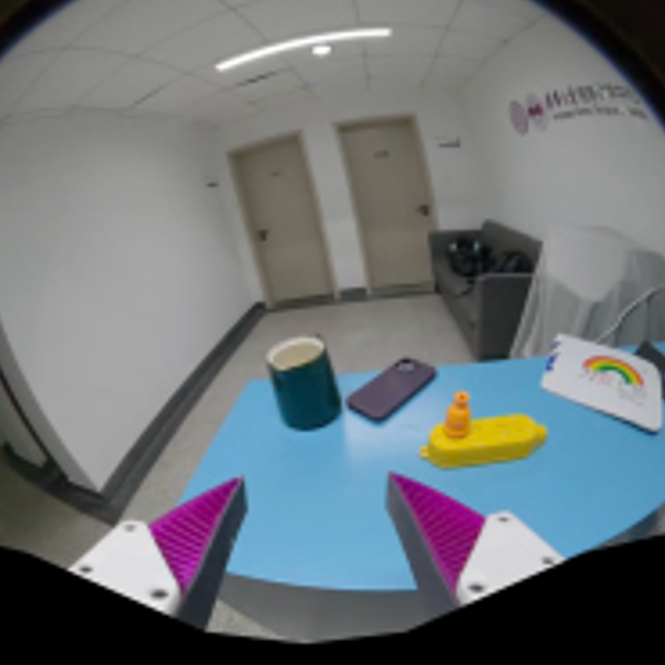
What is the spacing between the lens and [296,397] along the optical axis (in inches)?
17.32

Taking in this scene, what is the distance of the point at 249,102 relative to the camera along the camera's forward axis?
103.29 inches

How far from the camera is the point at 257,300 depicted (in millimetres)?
3858

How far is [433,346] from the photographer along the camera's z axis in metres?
2.335

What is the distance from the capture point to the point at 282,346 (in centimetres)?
49.4

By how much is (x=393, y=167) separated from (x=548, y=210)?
1.890 m

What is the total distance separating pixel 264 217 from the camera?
358.1 cm

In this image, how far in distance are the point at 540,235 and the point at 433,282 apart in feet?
5.366

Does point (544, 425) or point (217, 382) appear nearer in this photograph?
point (544, 425)

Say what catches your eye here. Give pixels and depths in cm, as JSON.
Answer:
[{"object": "blue table", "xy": [336, 461], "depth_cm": 39.7}, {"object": "phone", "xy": [393, 390], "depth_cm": 50.6}, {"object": "yellow toy", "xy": [490, 433], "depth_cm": 34.9}, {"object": "green cup", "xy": [300, 379], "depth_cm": 43.0}]

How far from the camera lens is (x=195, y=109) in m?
2.352

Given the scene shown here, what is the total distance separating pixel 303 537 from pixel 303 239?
3.614 metres

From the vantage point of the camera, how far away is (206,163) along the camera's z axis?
2.997 meters

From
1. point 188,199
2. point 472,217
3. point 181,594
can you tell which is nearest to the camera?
point 181,594

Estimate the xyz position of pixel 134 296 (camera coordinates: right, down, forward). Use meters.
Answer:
(-1.355, -0.278, 1.863)

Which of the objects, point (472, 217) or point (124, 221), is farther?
point (472, 217)

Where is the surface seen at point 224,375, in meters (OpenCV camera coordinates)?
(-0.905, 0.355, 2.528)

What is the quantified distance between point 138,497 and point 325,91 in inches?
159.00
